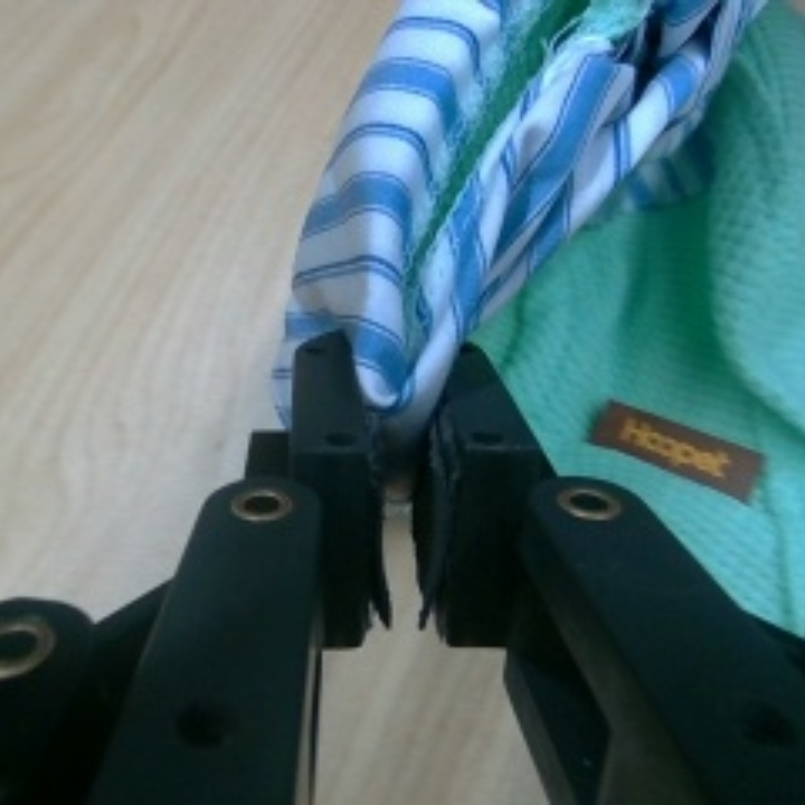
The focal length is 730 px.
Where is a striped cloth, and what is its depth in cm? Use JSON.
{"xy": [521, 98], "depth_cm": 9.1}
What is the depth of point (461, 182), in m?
0.095
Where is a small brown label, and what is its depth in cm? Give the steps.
Position in the image: (716, 461)
Opposite edges: (601, 418), (754, 478)
Apparent span = √((754 − 601)² + (478 − 418)²) = 164 px
Actual span ≈ 3.0 cm
Distance from the camera = focal length × actual span ÷ apparent span = 730 × 3.0 ÷ 164 = 13.4 cm
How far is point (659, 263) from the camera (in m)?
0.158
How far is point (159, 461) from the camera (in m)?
0.162
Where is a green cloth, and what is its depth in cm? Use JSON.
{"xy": [803, 310], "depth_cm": 14.7}
